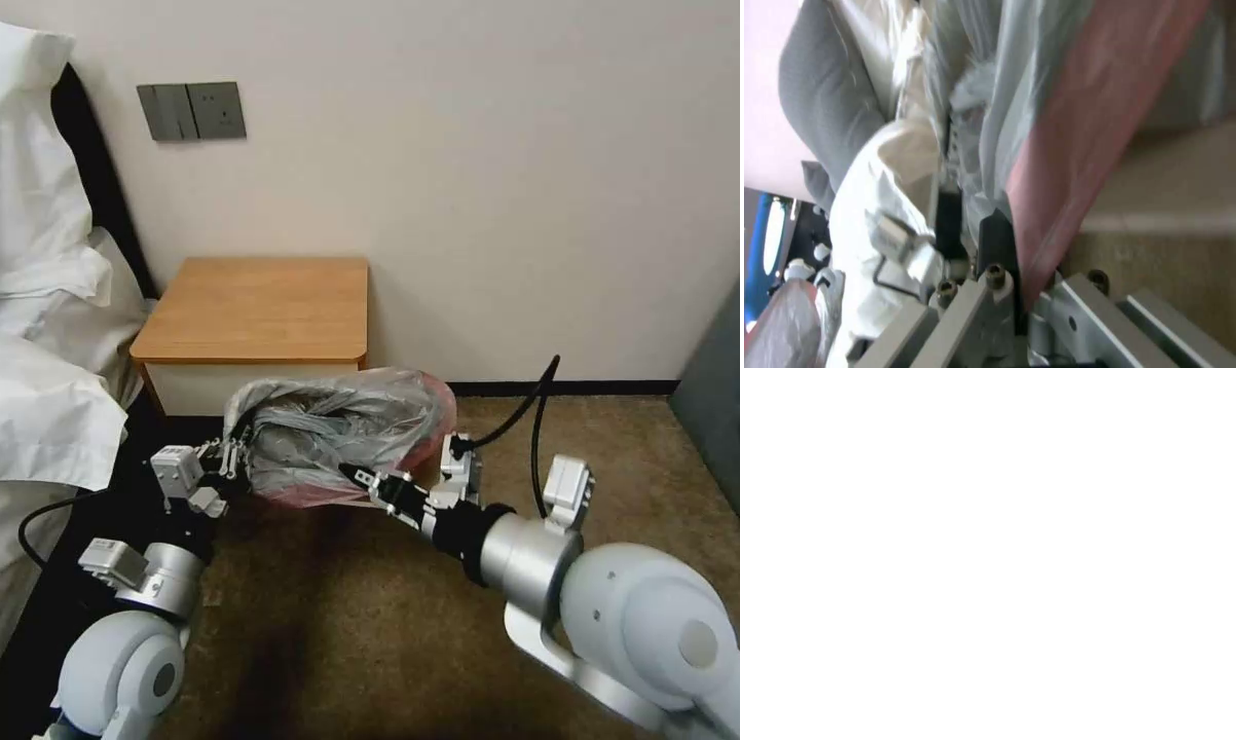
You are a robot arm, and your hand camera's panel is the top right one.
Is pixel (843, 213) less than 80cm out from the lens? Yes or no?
Yes.
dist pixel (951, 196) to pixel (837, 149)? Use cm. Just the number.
53.2
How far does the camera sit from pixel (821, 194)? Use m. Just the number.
1.194
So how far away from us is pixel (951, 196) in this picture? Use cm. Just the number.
23.9
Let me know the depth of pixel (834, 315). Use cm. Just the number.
57.2
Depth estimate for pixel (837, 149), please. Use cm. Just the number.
63.0
